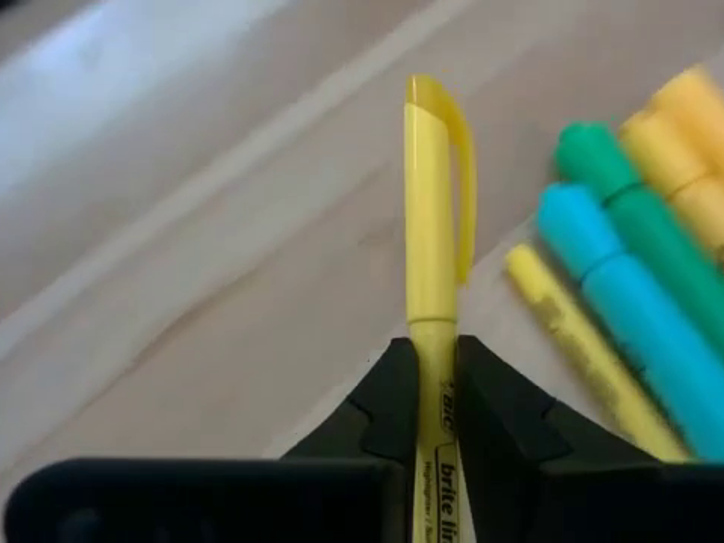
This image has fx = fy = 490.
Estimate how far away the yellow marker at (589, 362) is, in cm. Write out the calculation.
Actual size ≈ 1.0 cm
Endpoints: (578, 370), (609, 348)
Apparent size = sqrt((609 - 578)^2 + (370 - 348)^2) = 38 px
Distance from the camera = focal length * actual size / apparent size = 490 * 1.0 / 38 = 12.9 cm
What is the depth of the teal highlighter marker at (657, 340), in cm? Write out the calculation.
Actual size ≈ 1.8 cm
Endpoints: (629, 364), (685, 318)
Apparent size = sqrt((685 - 629)^2 + (364 - 318)^2) = 72 px
Distance from the camera = focal length * actual size / apparent size = 490 * 1.8 / 72 = 12.2 cm
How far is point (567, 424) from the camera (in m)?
0.067
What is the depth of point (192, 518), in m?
0.035
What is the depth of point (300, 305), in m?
0.153
